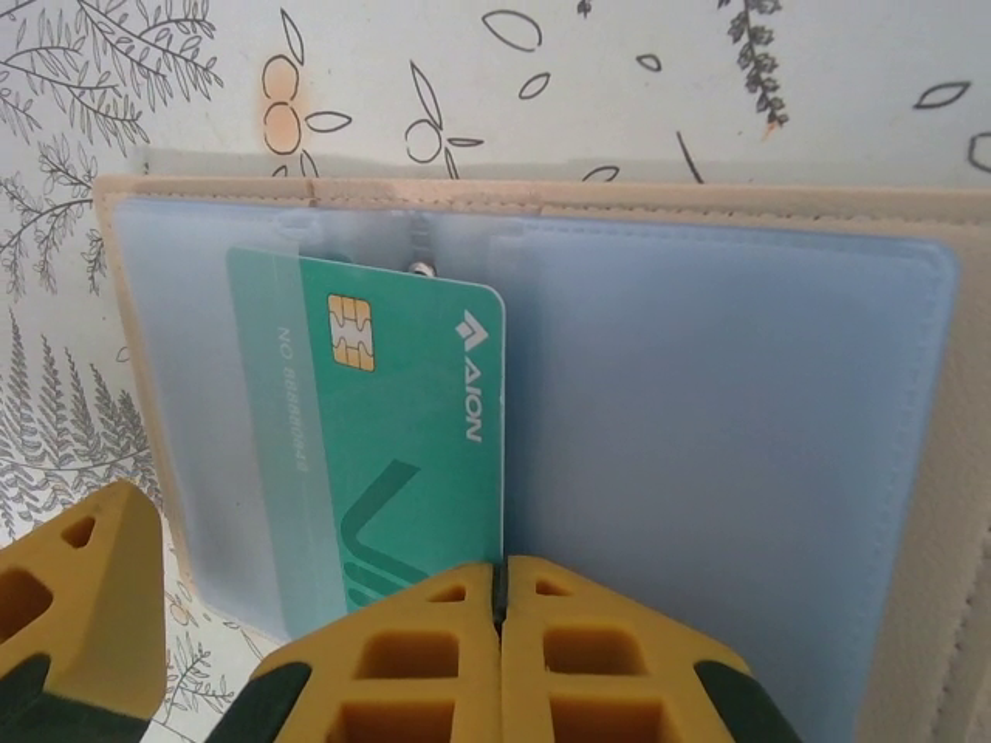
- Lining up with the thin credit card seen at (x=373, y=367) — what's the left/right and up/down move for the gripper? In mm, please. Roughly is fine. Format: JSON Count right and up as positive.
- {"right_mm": -20, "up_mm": 30}
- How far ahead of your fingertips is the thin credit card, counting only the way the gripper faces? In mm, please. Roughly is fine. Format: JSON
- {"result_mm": 18}
